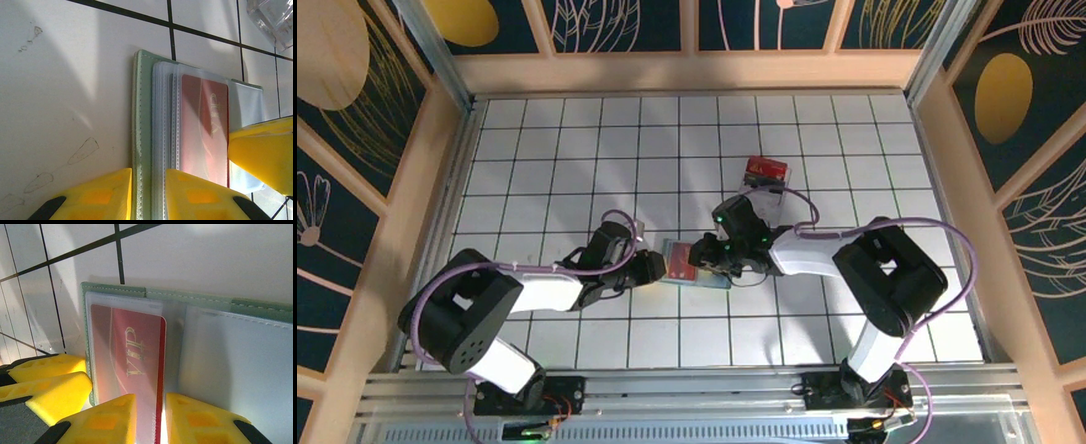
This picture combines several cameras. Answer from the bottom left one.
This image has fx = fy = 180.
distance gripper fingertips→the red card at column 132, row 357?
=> About 30 mm
